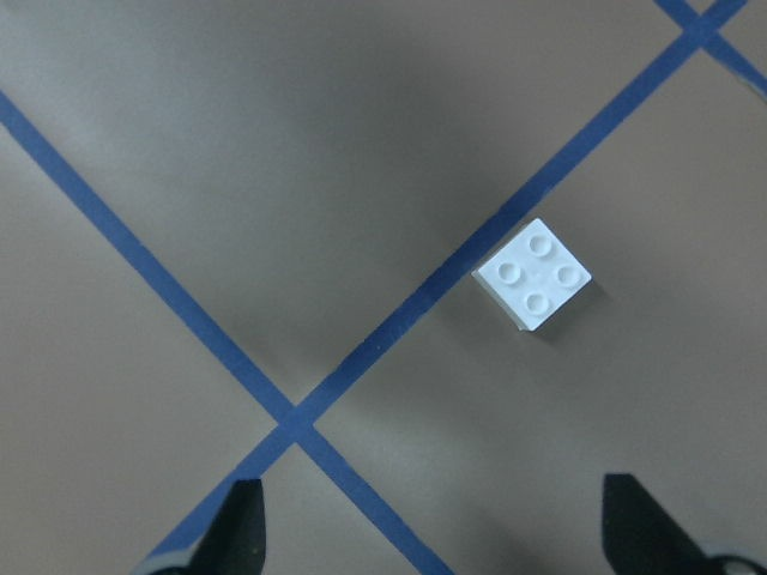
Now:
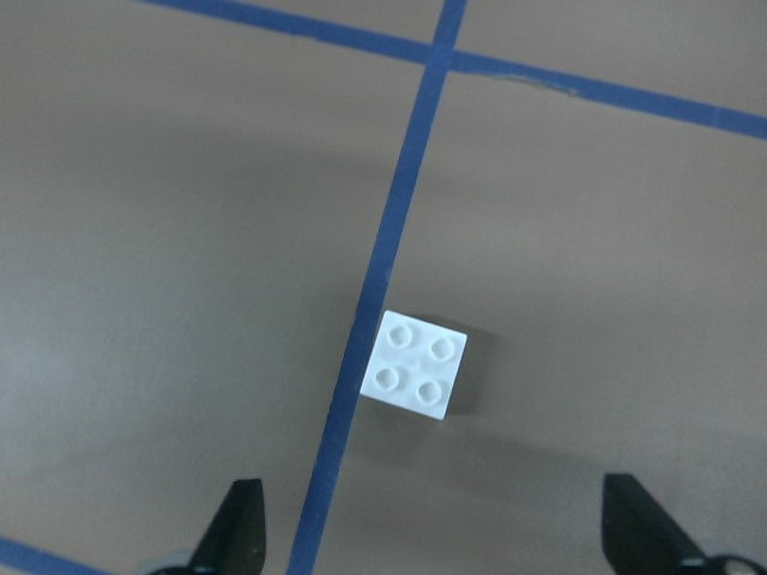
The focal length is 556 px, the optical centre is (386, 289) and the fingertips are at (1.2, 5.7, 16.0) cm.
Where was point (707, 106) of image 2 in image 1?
out of view
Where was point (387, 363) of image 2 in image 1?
[515, 260]
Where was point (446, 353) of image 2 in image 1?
[567, 281]
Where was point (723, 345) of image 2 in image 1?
out of view
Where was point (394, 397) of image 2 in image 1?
[504, 290]
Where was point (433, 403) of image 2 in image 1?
[534, 313]
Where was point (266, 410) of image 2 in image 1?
[383, 242]
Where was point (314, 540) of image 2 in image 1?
[362, 367]
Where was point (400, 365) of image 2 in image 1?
[524, 269]
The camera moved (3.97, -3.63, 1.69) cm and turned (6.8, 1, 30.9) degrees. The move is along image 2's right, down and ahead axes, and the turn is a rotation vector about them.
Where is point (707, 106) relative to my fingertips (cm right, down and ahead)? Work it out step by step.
Match in image 1: out of view, so can't triangulate
Depth by eye: about 23.0 cm
Right of the camera = (x - centre x) * depth / focal length = (707 - 386) * 23.0 / 556 = 13.3 cm
Down from the camera = (y - centre y) * depth / focal length = (106 - 289) * 23.0 / 556 = -7.6 cm
Offset = (right, down, depth) - fingertips = (13.3, -7.6, 23.0) - (1.2, 5.7, 16.0) = (12.1, -13.3, 7.0) cm
Between the fingers? no
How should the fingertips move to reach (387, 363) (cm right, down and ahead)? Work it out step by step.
Match in image 1: (515, 260)
Lens distortion: small
Corrected for the turn = (515, 260) rotated by (-6.8, -1, -30.9) degrees = (489, 264)
Disparity in x = 489 - 387 = 102 px
Pixels from centre = 489 - 386 = 103 px
Depth = (focal length * move right - pixels from centre * move ahead) / disparity = (556 * 3.97 - 103 * 1.69) / 102 = (2207.32 - 174.07) / 102 = 2033.25 / 102 = 19.9 cm
Right of the camera = (x - centre x) * depth / focal length = (387 - 386) * 19.9 / 556 = 0.0 cm
Down from the camera = (y - centre y) * depth / focal length = (363 - 289) * 19.9 / 556 = 2.6 cm
Offset = (right, down, depth) - fingertips = (0.0, 2.6, 19.9) - (1.2, 5.7, 16.0) = (-1.2, -3.1, 3.9) cm
Between the fingers? no
